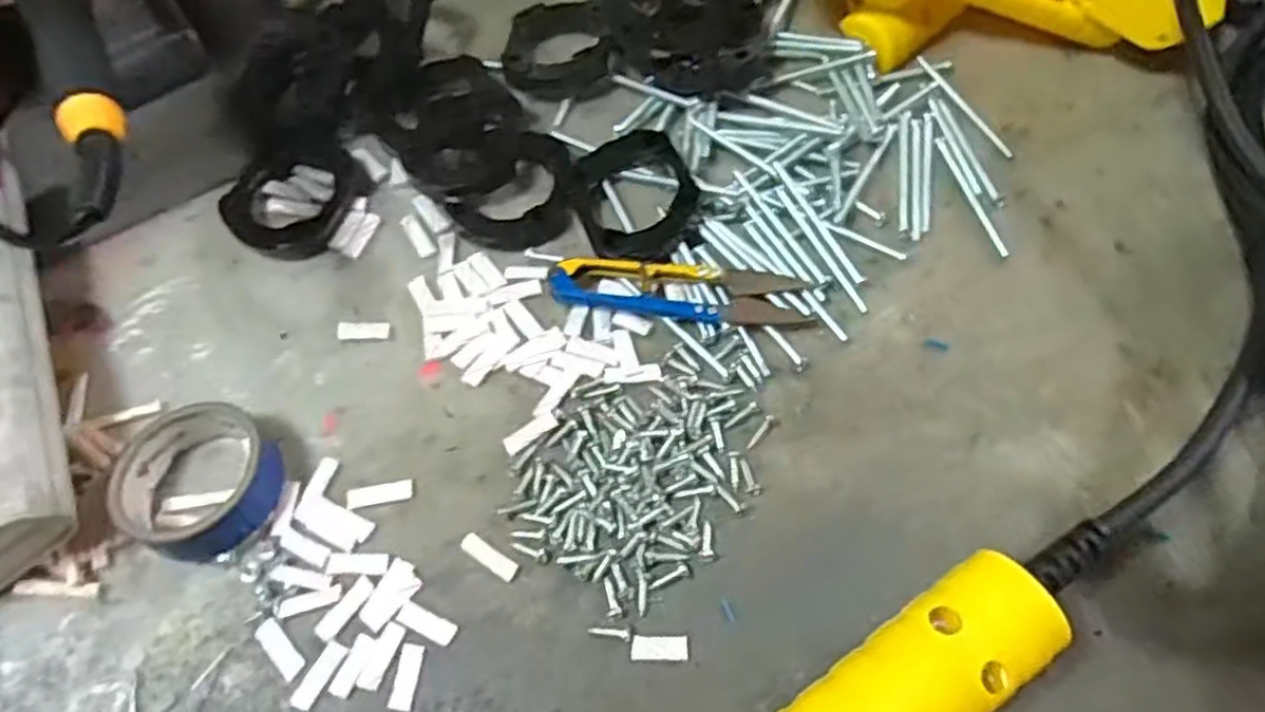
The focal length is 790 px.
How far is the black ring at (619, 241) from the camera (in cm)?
32.4
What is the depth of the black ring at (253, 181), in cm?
34.0
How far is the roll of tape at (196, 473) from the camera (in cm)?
27.9
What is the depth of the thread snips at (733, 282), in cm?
30.6
